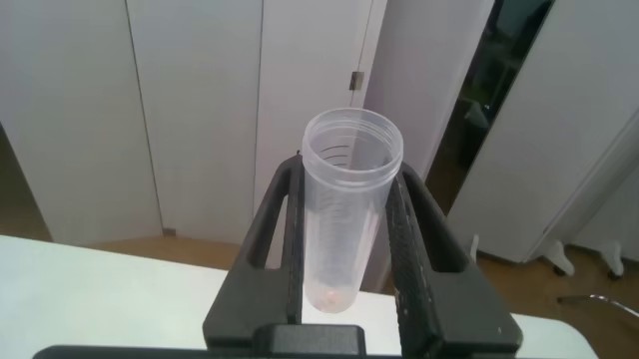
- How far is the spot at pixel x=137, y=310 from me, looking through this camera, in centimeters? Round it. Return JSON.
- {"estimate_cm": 39}
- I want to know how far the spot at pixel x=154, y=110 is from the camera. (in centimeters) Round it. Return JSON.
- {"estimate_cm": 112}
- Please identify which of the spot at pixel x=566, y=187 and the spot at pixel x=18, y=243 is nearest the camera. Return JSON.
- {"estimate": "spot at pixel x=18, y=243"}
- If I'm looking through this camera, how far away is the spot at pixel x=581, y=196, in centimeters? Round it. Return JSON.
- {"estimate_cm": 130}
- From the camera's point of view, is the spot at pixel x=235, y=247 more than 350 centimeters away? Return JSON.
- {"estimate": false}
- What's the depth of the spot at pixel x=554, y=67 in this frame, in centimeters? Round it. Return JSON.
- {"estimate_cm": 106}
